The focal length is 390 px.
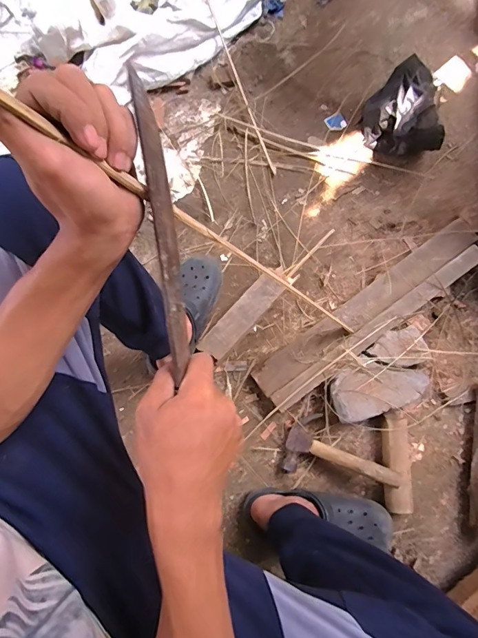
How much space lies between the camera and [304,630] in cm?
34.5

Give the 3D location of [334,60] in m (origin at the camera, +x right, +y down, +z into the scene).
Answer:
(0.233, -0.630, 0.943)

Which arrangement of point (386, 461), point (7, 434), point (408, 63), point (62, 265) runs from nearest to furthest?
1. point (62, 265)
2. point (7, 434)
3. point (386, 461)
4. point (408, 63)

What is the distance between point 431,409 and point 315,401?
0.763 ft

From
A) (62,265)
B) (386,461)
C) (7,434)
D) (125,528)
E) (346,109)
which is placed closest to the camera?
(62,265)

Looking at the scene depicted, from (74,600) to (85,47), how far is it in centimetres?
106.7

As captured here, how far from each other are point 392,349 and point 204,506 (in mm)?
569

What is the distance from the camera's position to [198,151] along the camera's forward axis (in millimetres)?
921

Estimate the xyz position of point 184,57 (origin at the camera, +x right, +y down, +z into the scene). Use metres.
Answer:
(-0.129, -0.625, 0.923)

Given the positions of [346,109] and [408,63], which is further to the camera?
[346,109]

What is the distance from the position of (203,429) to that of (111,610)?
0.805 ft

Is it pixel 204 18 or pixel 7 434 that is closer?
pixel 7 434

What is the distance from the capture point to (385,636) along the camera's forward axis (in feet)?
1.137

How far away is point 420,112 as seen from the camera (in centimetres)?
79.4

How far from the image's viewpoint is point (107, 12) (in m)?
0.905

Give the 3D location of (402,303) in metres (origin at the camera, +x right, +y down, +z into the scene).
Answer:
(0.333, -0.032, 0.785)

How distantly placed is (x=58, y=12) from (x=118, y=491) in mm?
1103

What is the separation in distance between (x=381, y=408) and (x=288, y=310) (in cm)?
27.4

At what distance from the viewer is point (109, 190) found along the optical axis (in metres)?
0.251

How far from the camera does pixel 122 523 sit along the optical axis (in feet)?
1.347

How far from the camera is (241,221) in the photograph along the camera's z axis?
35.59 inches

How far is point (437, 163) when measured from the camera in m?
0.872

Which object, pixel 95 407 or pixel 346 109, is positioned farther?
pixel 346 109
